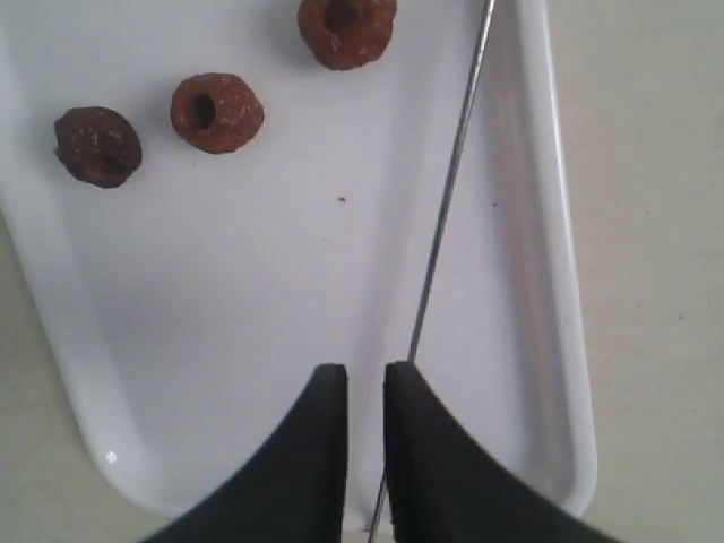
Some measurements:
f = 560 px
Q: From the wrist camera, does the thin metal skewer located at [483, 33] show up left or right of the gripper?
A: Right, judging by the image.
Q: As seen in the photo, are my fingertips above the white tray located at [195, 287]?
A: No.
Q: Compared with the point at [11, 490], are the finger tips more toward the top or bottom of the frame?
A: The finger tips are nearer the top of the frame than the point at [11, 490].
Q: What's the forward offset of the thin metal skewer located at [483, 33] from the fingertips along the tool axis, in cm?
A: The thin metal skewer located at [483, 33] is 5.6 cm ahead.
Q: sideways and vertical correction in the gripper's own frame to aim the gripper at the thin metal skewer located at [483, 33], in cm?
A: The in-plane displacement from the gripper axis to the thin metal skewer located at [483, 33] amounts to 3.1 cm right and 7.5 cm up.
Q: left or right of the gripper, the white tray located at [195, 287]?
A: Left, as far as I can tell.
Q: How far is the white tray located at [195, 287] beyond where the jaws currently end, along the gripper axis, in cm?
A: That'd be 8.4 cm.
